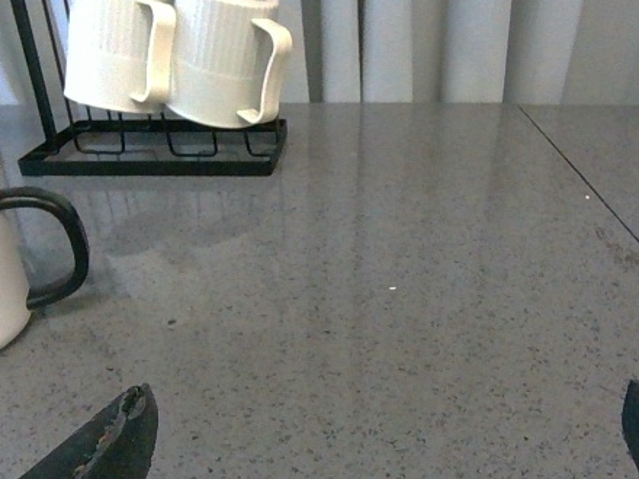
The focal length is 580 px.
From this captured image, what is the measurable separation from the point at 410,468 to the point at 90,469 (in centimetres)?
16.8

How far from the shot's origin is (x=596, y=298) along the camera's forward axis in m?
0.327

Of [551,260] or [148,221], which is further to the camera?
[148,221]

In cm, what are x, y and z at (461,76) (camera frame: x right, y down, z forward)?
(17.6, -20.2, 72.4)

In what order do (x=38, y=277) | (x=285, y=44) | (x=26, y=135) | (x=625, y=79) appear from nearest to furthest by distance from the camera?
(x=38, y=277), (x=285, y=44), (x=26, y=135), (x=625, y=79)

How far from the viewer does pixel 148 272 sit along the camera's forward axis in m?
0.358

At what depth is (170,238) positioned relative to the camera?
15.71 inches

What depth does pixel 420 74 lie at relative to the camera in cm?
74.2

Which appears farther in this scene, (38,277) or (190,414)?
(38,277)

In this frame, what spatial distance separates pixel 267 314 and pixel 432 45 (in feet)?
1.741

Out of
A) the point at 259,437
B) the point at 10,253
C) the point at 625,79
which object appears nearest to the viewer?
the point at 259,437

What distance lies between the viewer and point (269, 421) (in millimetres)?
245

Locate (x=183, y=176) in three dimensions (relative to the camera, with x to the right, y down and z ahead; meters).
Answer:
(-0.119, -0.055, 0.513)

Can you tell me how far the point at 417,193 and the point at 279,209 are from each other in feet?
0.367

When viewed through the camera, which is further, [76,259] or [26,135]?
[26,135]

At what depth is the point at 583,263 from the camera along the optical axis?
36.3 cm

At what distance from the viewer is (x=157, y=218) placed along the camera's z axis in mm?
431

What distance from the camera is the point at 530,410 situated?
248mm

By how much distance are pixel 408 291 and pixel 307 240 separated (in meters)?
0.089

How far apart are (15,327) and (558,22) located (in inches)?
25.95

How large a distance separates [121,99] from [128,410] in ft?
1.354

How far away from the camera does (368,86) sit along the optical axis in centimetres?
73.8

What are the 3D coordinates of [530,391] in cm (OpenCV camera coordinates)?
(9.6, 6.9, 25.9)
